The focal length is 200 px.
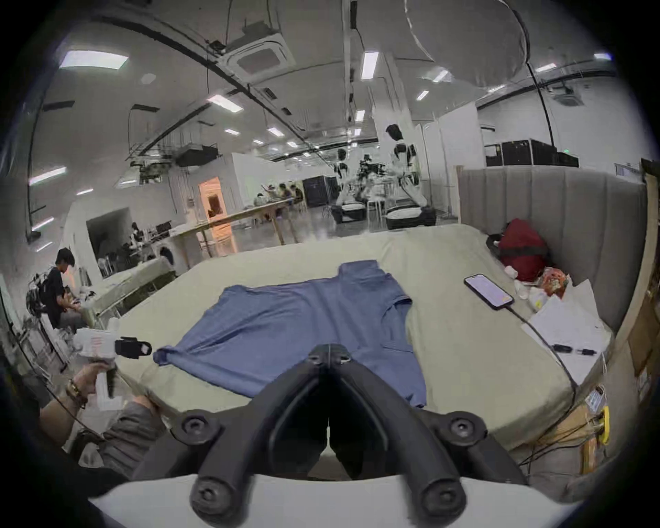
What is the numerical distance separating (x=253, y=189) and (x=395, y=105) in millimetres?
6110

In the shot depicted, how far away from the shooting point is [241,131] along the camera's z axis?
22.448 feet

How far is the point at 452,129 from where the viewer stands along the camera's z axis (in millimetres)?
2106

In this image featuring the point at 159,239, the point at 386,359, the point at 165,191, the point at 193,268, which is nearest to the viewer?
the point at 386,359

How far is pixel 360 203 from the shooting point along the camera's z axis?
3932 mm

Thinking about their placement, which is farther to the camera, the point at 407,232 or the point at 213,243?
the point at 213,243

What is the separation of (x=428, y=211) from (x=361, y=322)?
94.43 inches

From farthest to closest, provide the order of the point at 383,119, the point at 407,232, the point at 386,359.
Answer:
the point at 383,119, the point at 407,232, the point at 386,359

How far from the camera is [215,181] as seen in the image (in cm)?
642.7

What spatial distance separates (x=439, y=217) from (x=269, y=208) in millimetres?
2784

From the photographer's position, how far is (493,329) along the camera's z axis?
31.3 centimetres

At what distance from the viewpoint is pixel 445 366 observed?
282 millimetres

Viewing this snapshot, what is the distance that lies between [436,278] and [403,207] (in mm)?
2290

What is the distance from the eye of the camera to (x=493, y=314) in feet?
1.154

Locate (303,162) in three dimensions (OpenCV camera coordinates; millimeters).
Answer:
(-1177, -4391, 7671)

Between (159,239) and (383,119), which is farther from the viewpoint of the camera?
(383,119)

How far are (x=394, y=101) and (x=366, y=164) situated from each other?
4408mm

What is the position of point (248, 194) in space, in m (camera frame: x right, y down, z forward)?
(-3.229, -2.743, 6.923)

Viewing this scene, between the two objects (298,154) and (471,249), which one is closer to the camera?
(471,249)

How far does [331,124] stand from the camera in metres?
7.222

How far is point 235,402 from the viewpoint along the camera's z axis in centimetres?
27.6

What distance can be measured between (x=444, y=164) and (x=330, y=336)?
3572 millimetres

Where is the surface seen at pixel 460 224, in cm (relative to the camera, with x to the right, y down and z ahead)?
(79.9, -24.2, 100.7)
